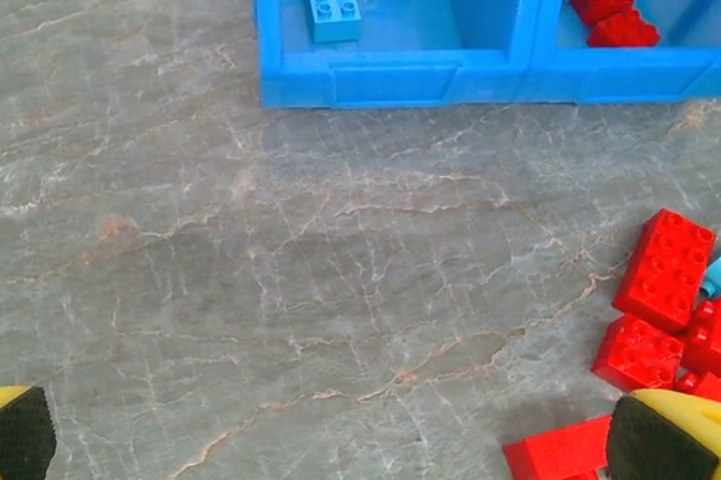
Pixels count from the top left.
Q: If the camera were level and pointing due north, would the small red studded plastic brick at (660, 288) be toward the east or west?
A) east
B) west
A: A)
Q: From the camera's view, to sweep the small red studded plastic brick at (660, 288) away from the gripper, do you sweep to the right?
A) no
B) yes
A: B)
Q: Would swinging the camera left bring the red lego brick at (555, 461) closer to the middle of the image?
A) yes
B) no
A: B)
